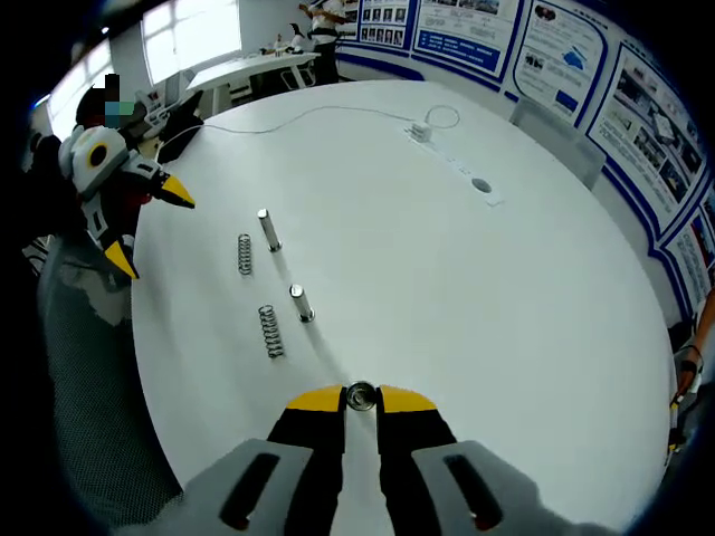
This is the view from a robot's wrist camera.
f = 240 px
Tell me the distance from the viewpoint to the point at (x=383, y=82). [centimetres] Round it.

Roughly 70 cm from the viewpoint.

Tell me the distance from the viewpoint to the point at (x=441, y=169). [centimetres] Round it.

Roughly 37 cm from the viewpoint.

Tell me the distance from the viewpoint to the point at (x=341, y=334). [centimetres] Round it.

Roughly 22 cm from the viewpoint.

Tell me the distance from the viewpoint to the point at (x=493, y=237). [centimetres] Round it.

Roughly 30 cm from the viewpoint.

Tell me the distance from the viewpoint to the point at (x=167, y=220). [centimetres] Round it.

Roughly 28 cm from the viewpoint.

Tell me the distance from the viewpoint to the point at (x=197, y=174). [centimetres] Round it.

Roughly 34 cm from the viewpoint.

